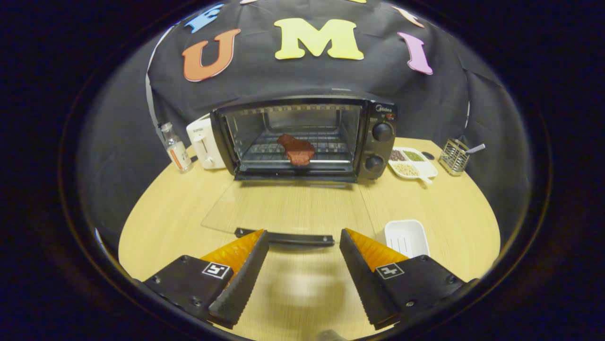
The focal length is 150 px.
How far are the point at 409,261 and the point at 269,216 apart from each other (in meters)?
0.24

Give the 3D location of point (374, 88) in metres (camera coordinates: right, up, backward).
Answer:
(0.278, 0.402, -0.486)

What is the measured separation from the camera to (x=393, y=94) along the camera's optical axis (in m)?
0.49

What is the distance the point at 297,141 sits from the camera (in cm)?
34.6

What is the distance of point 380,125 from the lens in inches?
8.65

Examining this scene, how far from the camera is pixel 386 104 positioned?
0.20 meters

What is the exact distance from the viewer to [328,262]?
7.14 inches

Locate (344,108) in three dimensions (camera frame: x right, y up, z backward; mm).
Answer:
(62, 123, -225)

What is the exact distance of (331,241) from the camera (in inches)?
6.80

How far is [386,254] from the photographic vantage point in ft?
0.28

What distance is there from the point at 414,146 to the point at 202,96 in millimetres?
921

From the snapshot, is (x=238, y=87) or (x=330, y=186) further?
(x=238, y=87)

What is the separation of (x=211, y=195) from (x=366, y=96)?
41.0cm

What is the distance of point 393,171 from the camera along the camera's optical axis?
0.36 m

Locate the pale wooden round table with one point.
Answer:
(453, 213)

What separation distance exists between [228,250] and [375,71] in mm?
735

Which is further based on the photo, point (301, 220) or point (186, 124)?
point (186, 124)

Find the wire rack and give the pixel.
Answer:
(269,151)

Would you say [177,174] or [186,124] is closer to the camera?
[177,174]
